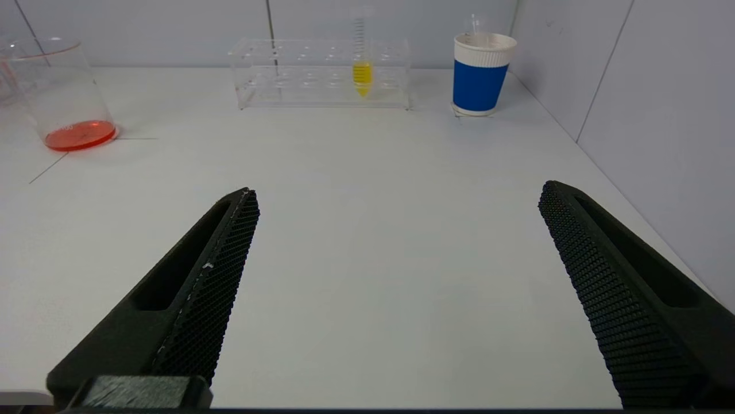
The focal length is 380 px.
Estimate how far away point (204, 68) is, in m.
0.65
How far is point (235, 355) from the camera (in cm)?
22.9
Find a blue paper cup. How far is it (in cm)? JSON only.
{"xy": [483, 49], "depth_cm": 44.1}
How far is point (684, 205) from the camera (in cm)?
29.4
